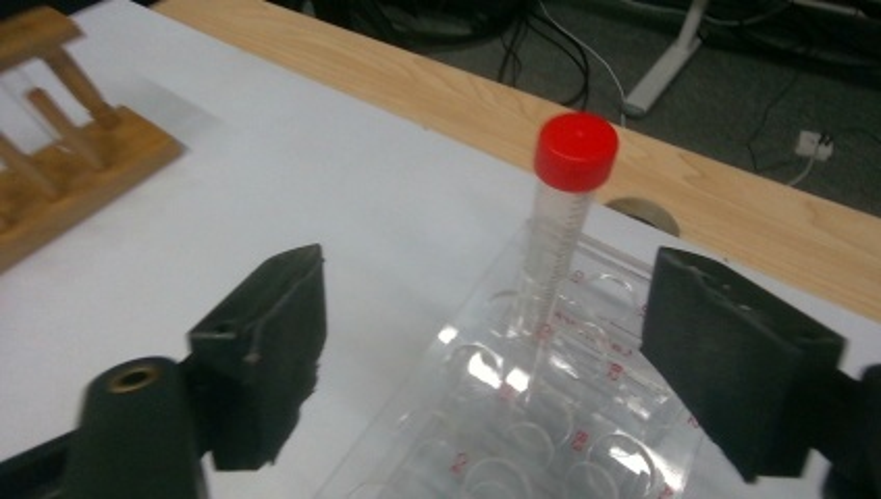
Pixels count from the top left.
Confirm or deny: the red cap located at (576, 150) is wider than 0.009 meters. yes
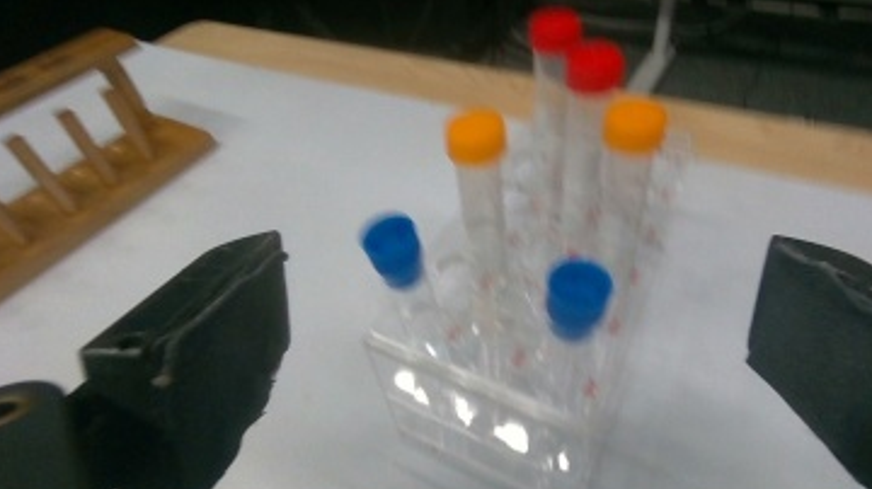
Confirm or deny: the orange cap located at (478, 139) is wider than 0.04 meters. no
